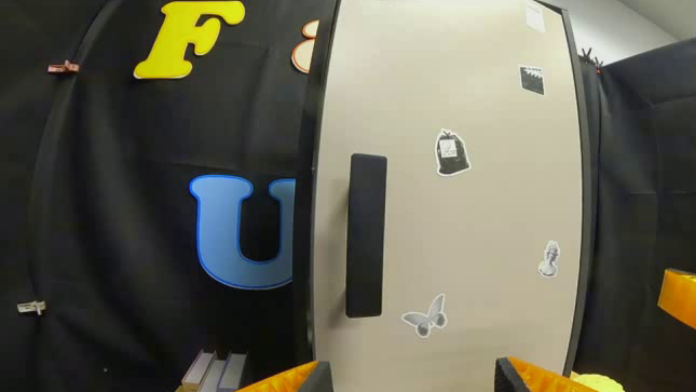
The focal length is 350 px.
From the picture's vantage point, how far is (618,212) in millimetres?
1026

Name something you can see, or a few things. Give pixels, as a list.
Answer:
- black vertical handle (366, 234)

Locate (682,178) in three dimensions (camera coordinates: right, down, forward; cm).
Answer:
(113.3, -7.7, 76.8)

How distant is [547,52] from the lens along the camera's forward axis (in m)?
0.401

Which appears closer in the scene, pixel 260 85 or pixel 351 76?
pixel 351 76

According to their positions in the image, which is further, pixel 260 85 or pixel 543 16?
pixel 260 85

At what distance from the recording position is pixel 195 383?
1.393 feet

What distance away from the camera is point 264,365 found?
0.766 m

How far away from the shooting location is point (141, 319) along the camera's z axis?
2.413 feet

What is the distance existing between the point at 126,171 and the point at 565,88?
97.0cm

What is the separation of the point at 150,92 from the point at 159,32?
0.753ft

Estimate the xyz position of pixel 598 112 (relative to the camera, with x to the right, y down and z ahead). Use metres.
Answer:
(1.060, -0.424, 1.163)

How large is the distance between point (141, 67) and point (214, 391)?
0.911 m

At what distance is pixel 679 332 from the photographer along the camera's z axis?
2.149 feet

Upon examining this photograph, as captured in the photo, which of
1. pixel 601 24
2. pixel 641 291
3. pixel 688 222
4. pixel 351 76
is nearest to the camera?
pixel 351 76

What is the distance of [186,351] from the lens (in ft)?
2.447

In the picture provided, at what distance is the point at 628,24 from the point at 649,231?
1702mm

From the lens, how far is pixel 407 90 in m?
0.328
